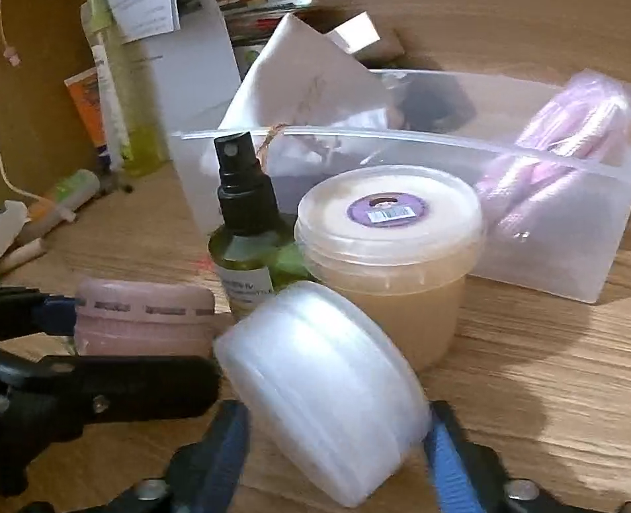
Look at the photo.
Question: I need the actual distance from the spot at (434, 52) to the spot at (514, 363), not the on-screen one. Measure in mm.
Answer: 348 mm

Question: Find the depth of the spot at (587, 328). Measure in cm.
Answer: 15.8 cm

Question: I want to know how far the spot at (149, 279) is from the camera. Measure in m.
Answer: 0.249 m

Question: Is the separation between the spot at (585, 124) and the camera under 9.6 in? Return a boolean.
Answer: true

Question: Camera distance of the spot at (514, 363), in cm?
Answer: 15.2 cm

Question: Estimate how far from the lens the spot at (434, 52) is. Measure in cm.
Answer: 38.0 cm

